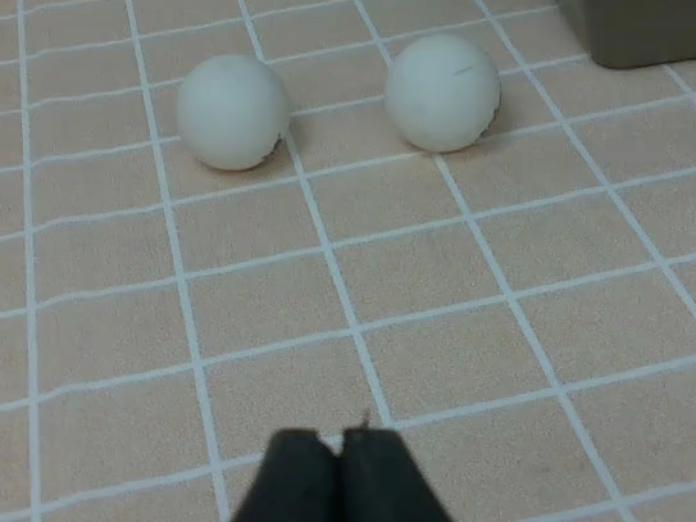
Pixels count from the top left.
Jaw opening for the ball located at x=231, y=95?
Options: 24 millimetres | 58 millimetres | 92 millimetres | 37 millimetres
37 millimetres
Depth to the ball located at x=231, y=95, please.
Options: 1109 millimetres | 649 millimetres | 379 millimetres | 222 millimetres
379 millimetres
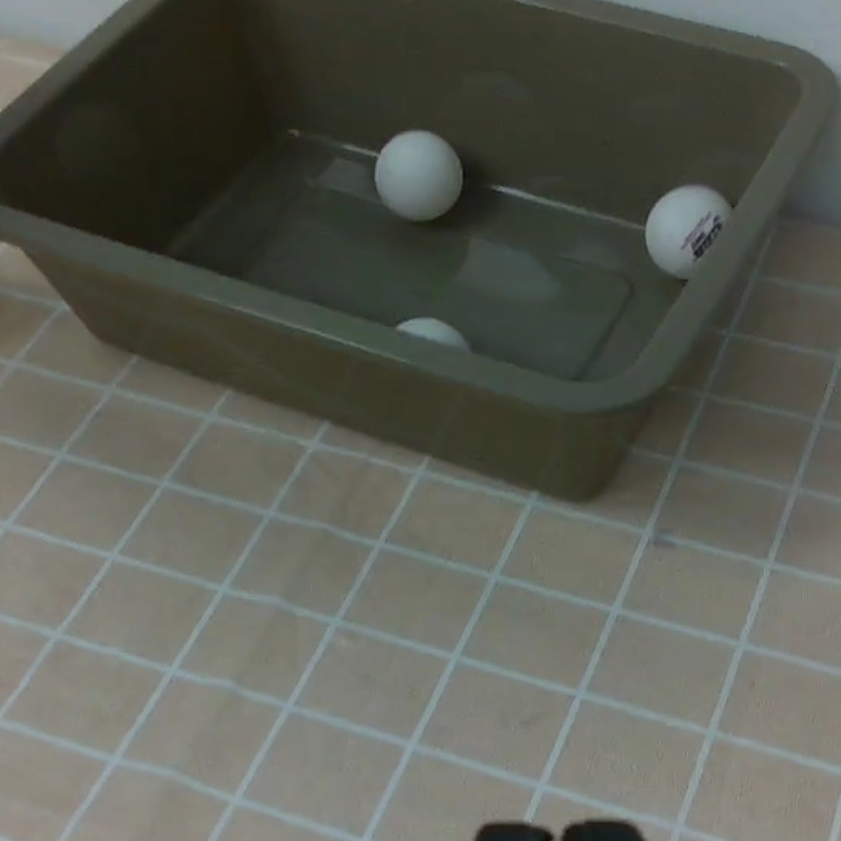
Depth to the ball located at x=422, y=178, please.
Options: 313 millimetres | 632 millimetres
632 millimetres
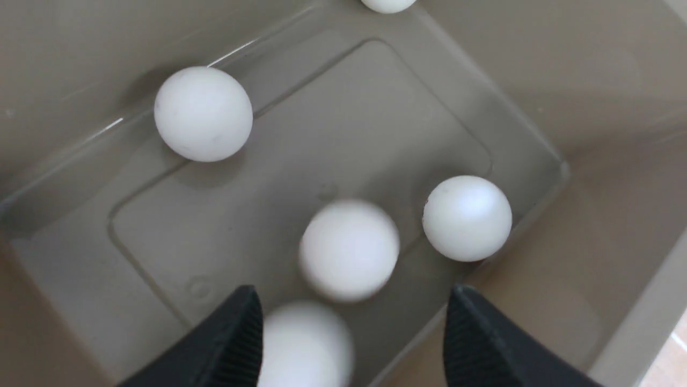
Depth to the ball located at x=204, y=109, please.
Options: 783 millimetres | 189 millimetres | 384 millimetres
189 millimetres
